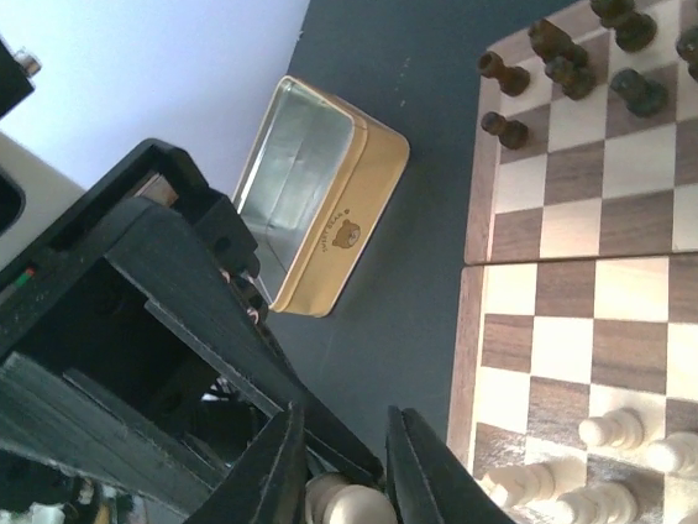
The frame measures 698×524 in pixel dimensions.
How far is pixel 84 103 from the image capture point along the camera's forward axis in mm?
600

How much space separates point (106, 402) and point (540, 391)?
0.206m

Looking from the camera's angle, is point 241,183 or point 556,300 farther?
point 241,183

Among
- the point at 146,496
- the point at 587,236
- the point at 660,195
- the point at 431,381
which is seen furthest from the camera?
the point at 431,381

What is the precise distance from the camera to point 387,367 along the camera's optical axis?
369mm

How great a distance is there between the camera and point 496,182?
0.287 meters

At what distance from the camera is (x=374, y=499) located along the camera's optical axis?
0.258 ft

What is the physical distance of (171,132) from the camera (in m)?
0.663

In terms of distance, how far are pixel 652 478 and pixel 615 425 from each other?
25 mm

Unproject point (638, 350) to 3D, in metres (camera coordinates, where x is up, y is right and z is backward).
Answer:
(-0.038, 0.123, -0.208)

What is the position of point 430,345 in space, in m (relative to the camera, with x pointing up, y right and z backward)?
(-0.058, 0.056, -0.338)

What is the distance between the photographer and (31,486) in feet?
0.401

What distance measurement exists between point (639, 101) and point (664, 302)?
0.295 feet

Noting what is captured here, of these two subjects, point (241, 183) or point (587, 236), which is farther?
point (241, 183)

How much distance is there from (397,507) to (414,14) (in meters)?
0.436

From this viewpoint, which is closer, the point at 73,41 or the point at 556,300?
the point at 556,300

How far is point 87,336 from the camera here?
0.114 metres

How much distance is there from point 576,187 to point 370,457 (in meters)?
0.201

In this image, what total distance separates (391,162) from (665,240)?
0.218 metres

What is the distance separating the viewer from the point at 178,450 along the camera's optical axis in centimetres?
9.4

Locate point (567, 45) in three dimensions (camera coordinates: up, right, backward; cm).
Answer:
(10.9, 10.9, -24.4)

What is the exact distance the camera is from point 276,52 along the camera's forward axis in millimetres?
697

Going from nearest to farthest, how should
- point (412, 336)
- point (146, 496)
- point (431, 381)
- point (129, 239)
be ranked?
point (146, 496) → point (129, 239) → point (431, 381) → point (412, 336)
